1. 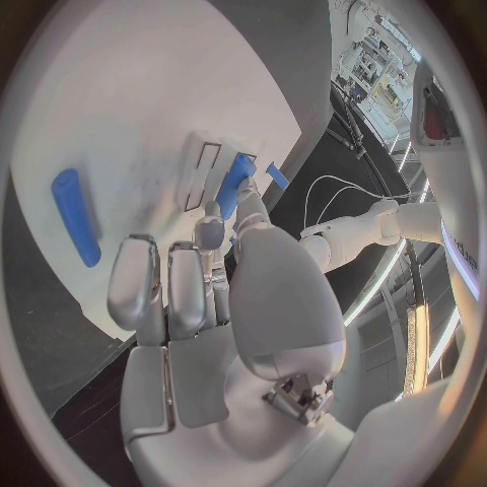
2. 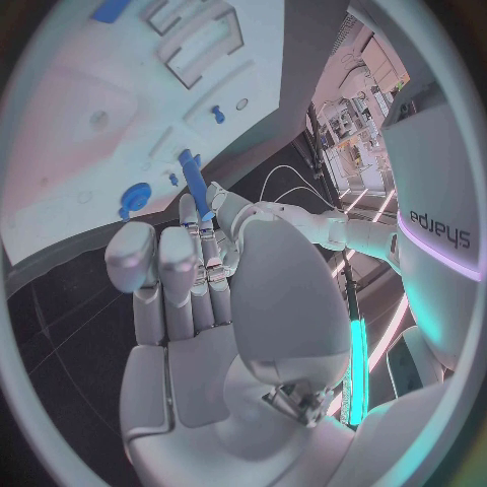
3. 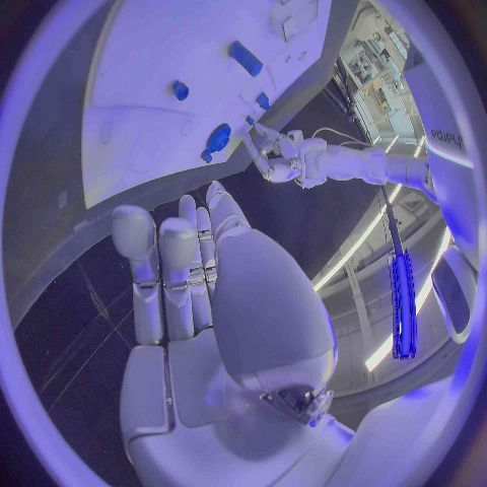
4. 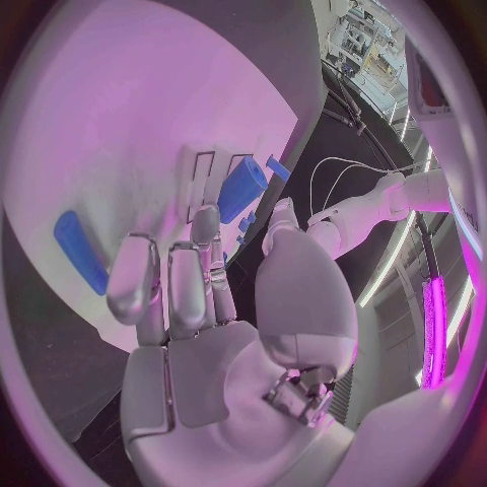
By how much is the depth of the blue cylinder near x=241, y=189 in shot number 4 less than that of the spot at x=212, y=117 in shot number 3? 7.2 cm.
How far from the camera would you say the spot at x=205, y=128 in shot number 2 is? 19.1 cm.
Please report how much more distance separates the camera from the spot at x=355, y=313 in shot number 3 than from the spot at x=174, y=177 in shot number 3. 152.4 cm.
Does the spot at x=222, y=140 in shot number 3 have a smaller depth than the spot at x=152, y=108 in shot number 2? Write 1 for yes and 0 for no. 0
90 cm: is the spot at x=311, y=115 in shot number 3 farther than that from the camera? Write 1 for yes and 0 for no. 0
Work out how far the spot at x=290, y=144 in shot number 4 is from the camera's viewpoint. 31.6 cm.
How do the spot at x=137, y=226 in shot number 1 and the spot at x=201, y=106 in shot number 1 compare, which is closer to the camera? The spot at x=201, y=106 in shot number 1.
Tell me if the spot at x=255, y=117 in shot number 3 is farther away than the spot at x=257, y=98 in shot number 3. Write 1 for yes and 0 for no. 1
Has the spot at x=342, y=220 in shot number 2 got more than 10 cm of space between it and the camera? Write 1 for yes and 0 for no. 1
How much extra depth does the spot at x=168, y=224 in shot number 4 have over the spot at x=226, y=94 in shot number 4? 3.2 cm.
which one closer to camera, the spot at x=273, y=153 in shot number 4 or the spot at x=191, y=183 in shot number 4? The spot at x=191, y=183 in shot number 4.
